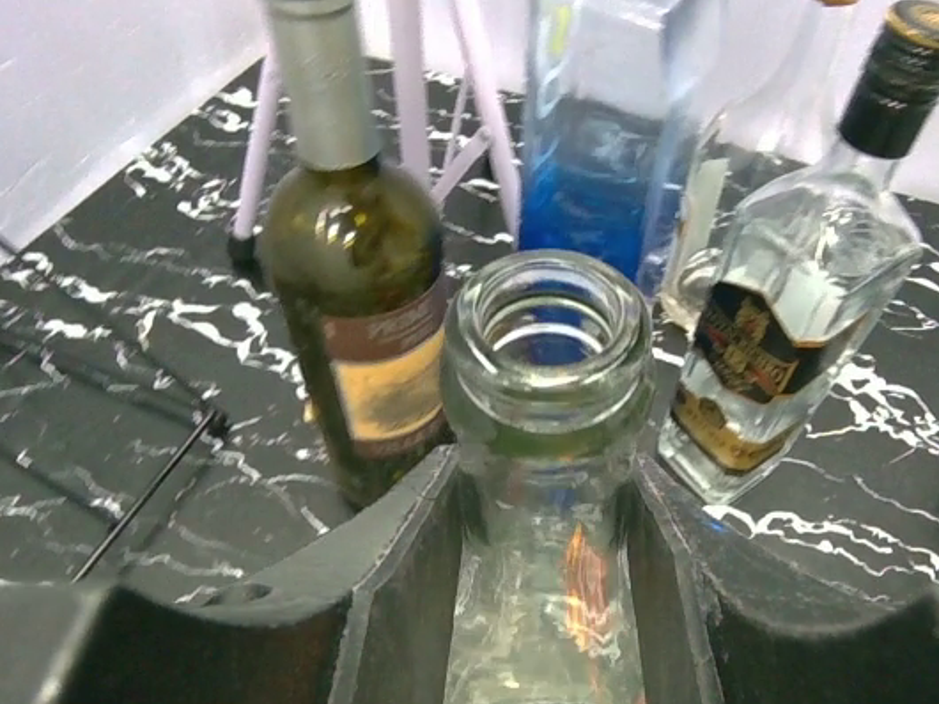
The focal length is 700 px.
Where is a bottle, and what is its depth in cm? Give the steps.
Position in the image: (824, 247)
Edges: (748, 198), (892, 296)
Span in the image = √((892 - 748)² + (296 - 198)²) = 174 px
Real span ≈ 7.5 cm
Distance = focal length × real span / span in the image = 700 × 7.5 / 174 = 30.2 cm
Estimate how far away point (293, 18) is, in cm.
20.0
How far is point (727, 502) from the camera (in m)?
0.425
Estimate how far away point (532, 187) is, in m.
0.294
